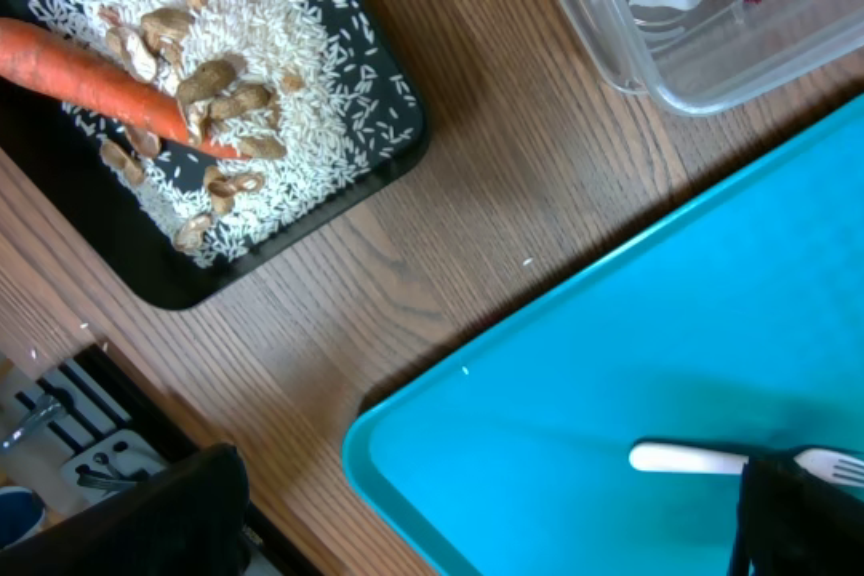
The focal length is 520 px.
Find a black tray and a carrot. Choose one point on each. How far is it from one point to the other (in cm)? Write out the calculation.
Black tray: pixel (24, 120), depth ≈ 27.3 cm
Carrot: pixel (42, 63), depth ≈ 24.6 cm
Offset across the image ≈ 3.8 cm
Depth offset = 27.3 − 24.6 = 2.7 cm
Distance = √(offset across the image² + depth offset²) = √(3.8² + 2.7²) = 4.7 cm
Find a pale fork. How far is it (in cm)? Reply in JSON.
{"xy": [655, 456], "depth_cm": 34.5}
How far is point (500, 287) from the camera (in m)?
0.312
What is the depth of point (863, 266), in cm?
30.0
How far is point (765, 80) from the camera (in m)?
0.253
